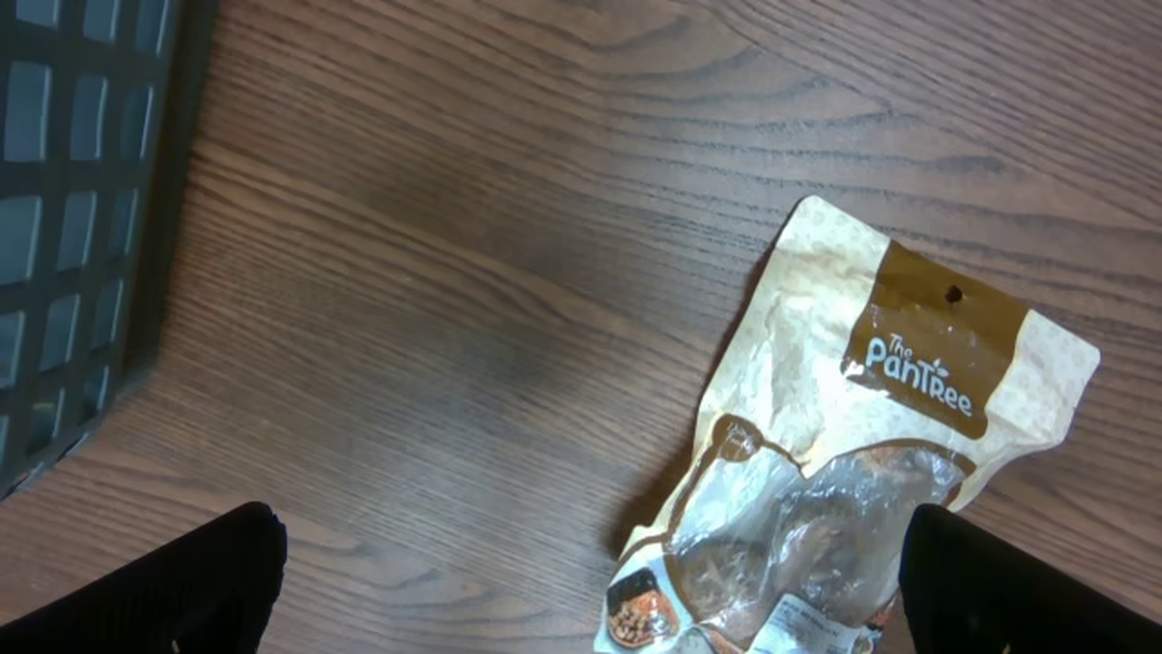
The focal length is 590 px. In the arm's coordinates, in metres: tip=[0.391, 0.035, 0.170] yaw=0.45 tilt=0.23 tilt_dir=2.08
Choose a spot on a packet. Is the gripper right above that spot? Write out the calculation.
Packet: pixel (897, 380)
Spot straight below the gripper: (587, 317)
Offset right in the image: about 0.131 m
Offset up in the image: about -0.020 m
Image right, in the arm's axes = (cos(yaw), sin(yaw)) = (cos(0.45), sin(0.45)) = (0.900, 0.435)
Image up, in the arm's axes = (-sin(yaw), cos(yaw)) = (-0.435, 0.900)
Move = offset right * image right + offset up * image up = 0.131 * (0.900, 0.435) + (-0.020) * (-0.435, 0.900) = (0.127, 0.039) m
New position = tip + move = (0.391, 0.035) + (0.127, 0.039) = (0.518, 0.074) m
Distance to move = sqrt(0.127^2 + 0.039^2) = 0.133 m
Lined up (within 0.02 m)? 0.133 >= 0.02, so no
